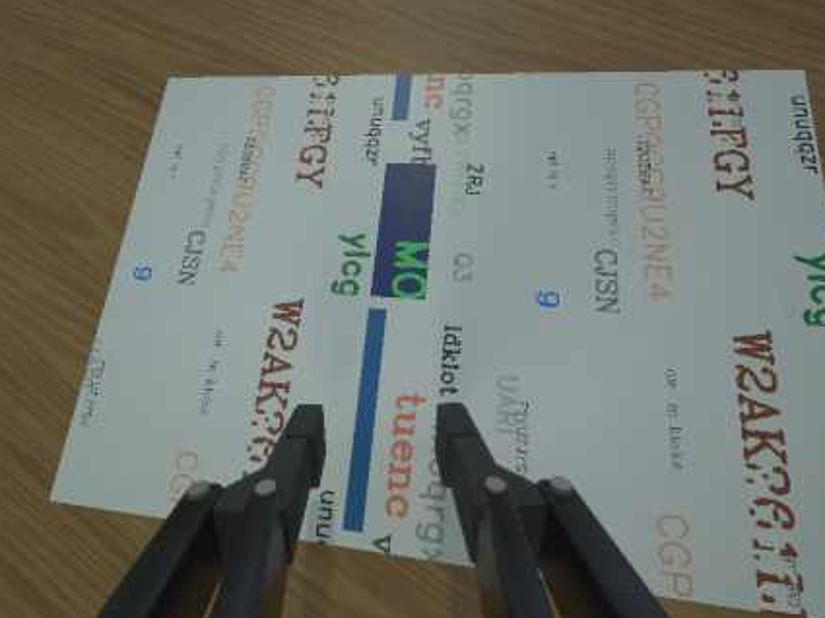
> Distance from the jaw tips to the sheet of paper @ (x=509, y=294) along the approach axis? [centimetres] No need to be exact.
4 cm
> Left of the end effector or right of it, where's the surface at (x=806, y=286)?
Right
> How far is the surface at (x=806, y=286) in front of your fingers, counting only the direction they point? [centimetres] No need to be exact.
3 cm
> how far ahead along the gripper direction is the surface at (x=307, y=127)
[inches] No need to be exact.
4 in
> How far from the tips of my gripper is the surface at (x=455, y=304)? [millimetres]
60 mm
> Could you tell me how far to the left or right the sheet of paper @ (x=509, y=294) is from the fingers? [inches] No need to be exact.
Right: 2 in
